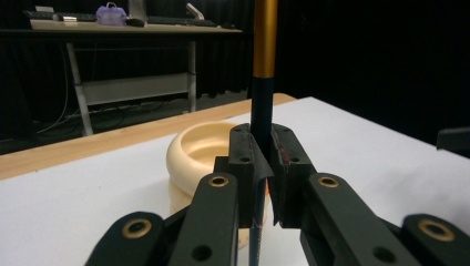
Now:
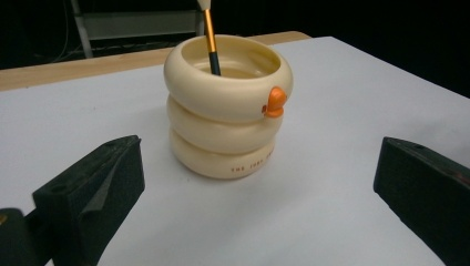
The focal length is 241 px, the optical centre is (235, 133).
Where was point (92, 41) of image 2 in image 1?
[90, 106]
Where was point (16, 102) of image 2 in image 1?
[26, 187]
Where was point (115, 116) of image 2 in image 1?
[119, 194]
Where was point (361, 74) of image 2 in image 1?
[341, 132]
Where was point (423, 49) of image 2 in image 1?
[396, 99]
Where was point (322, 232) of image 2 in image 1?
out of view
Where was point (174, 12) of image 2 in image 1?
[167, 76]
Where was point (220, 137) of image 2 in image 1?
hidden
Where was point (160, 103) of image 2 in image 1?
[159, 177]
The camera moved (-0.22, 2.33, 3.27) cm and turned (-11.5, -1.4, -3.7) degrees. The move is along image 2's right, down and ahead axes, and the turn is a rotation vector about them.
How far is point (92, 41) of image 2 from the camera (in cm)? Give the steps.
Match in image 1: (90, 106)
Lens distortion: small
Corrected for the turn = (90, 106) rotated by (11.5, 1.4, 3.7) degrees = (95, 46)
Disparity in y = 46 - 41 = 5 px, too small to triangulate
Depth by eye ~ 143.6 cm
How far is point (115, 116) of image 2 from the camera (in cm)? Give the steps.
Match in image 1: (119, 194)
Lens distortion: small
Corrected for the turn = (119, 194) rotated by (11.5, 1.4, 3.7) degrees = (127, 137)
Disparity in y = 137 - 116 = 21 px
Pixels from centre = 137 - 133 = 4 px
Depth = (focal length * move down - pixels from centre * move ahead) / disparity = (241 * 2.33 - 4 * 3.27) / 21 = (561.53 - 13.08) / 21 = 548.45 / 21 = 26.1 cm
